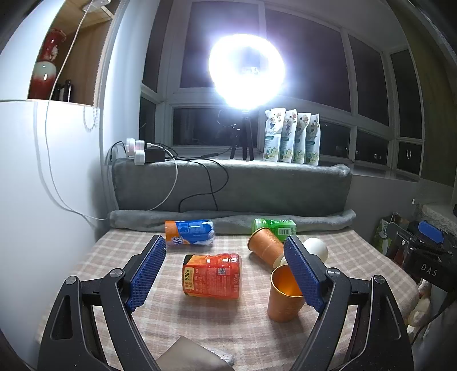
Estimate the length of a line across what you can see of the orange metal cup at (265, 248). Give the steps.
Actual size ≈ 5.8 cm
Edge pixels: (259, 257), (275, 236)
Size in the image = √((275 − 259)² + (257 − 236)²) = 26 px
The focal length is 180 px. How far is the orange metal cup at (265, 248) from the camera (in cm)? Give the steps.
Depth = focal length × actual size / size in the image = 180 × 5.8 / 26 = 40.2 cm
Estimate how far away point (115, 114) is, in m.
0.525
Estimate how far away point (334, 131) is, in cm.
125.1
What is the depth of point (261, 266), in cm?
36.7
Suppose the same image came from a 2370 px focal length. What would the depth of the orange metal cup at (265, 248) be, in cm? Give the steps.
Depth = focal length × actual size / size in the image = 2370 × 5.8 / 26 = 528.7 cm
